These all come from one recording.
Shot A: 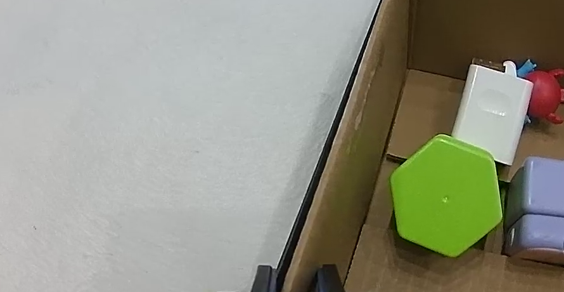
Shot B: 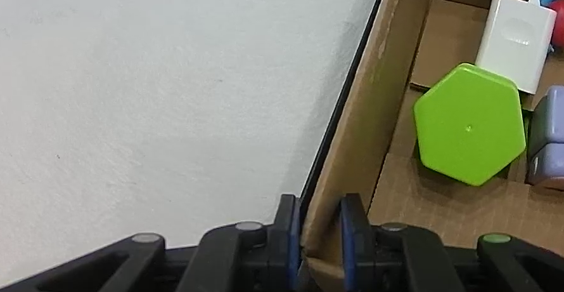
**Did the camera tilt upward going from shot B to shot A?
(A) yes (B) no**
A

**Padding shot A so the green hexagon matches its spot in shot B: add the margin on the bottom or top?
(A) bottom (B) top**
A

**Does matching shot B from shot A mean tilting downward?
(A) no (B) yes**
B

